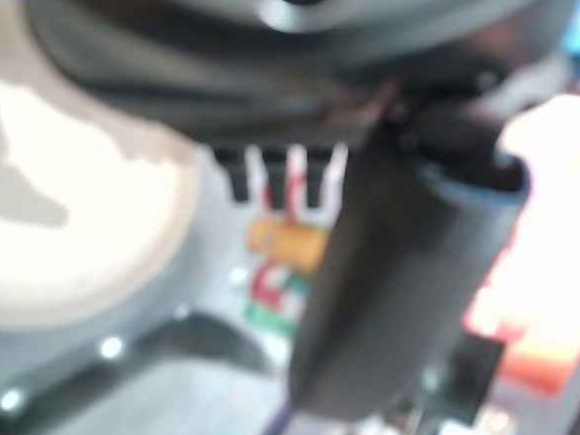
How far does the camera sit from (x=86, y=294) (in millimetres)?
197

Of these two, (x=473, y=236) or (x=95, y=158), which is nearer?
(x=473, y=236)

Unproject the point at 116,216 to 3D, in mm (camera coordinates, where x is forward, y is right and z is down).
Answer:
(210, -118, 0)

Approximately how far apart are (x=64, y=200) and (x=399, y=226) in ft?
0.636

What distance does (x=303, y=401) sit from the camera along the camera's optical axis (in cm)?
9.4

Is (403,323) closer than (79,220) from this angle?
Yes

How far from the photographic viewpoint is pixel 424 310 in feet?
0.202

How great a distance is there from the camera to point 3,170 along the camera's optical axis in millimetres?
149

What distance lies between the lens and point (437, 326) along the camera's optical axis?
0.063 metres

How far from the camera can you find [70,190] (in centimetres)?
17.9

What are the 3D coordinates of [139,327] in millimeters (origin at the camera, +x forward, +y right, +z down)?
(259, -130, 96)

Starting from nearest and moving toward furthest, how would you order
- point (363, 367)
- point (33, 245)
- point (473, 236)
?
point (473, 236) < point (363, 367) < point (33, 245)

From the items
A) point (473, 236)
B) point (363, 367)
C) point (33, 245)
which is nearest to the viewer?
point (473, 236)

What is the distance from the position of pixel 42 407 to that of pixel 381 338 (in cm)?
25.0

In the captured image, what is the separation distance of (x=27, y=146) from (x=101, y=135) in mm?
38

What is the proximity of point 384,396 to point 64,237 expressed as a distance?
0.639ft

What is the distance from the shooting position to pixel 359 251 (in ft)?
0.204

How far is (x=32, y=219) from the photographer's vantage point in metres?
0.166

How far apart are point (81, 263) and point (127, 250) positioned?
0.102 ft

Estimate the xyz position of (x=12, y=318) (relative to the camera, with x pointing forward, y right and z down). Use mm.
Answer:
(160, -147, 54)

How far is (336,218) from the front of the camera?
0.233ft

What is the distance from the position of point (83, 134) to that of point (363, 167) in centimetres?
17.8

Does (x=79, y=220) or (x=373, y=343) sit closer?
(x=373, y=343)
